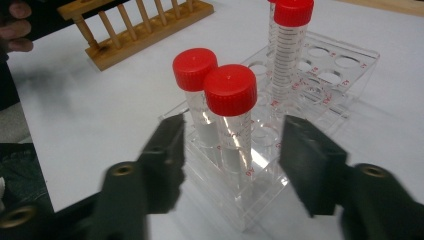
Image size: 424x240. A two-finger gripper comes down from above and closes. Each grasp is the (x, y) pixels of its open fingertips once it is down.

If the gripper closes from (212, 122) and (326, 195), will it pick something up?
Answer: No

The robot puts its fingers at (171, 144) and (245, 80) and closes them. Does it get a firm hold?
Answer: Yes

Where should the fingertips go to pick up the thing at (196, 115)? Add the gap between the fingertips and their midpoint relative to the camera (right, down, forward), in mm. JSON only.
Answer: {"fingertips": [[174, 92], [281, 155]], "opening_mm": 73, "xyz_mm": [3, -1, 112]}

